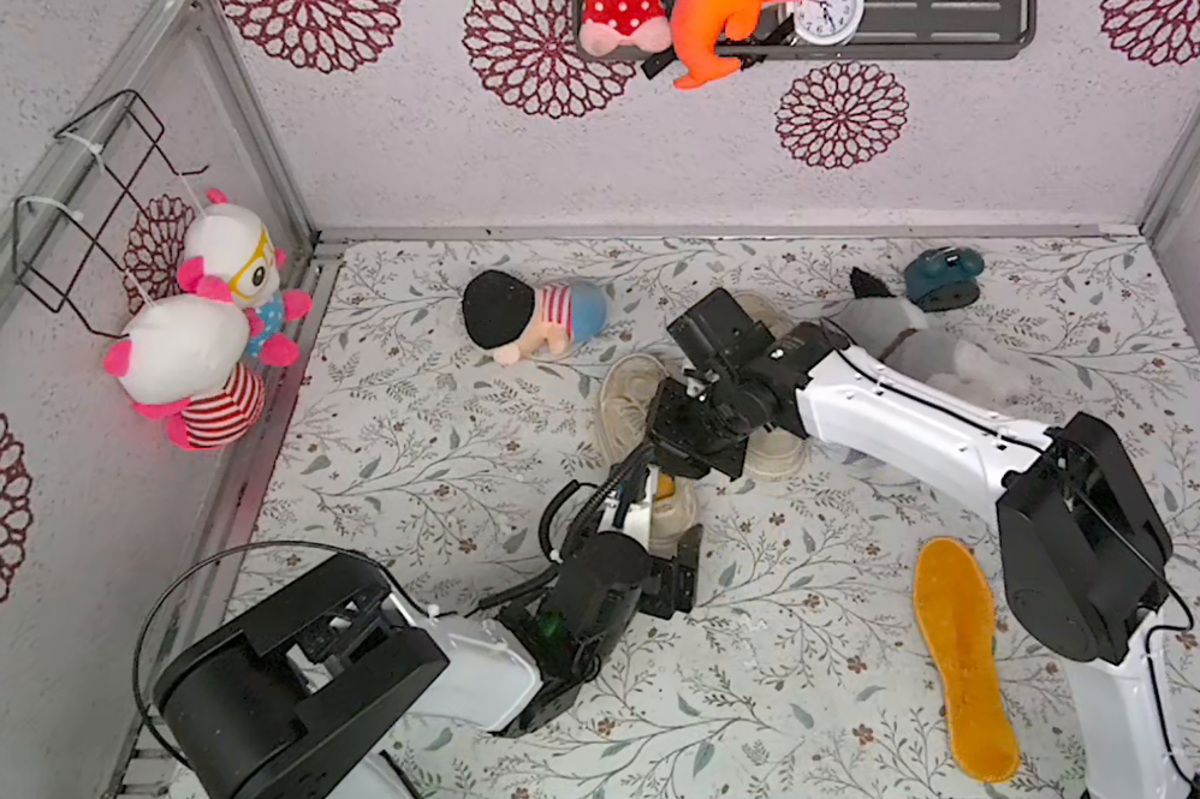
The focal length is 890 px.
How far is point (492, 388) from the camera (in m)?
1.076
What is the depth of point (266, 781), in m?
0.430
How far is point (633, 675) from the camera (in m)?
0.860
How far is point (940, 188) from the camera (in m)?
1.238
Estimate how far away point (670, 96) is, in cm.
111.8
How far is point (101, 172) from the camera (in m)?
0.803
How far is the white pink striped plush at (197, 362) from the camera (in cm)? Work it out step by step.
Opposite edges: (143, 307), (251, 416)
Real span: about 15.7 cm
Apparent span = sqrt((251 - 143)^2 + (416 - 307)^2) = 153 px
Depth = focal length * real span / apparent span = 890 * 15.7 / 153 = 91.3 cm
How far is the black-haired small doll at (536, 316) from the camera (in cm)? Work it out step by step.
Opposite edges: (462, 316), (609, 316)
Real span: about 17.3 cm
Apparent span = 609 - 462 = 147 px
Depth = focal length * real span / apparent span = 890 * 17.3 / 147 = 104.7 cm
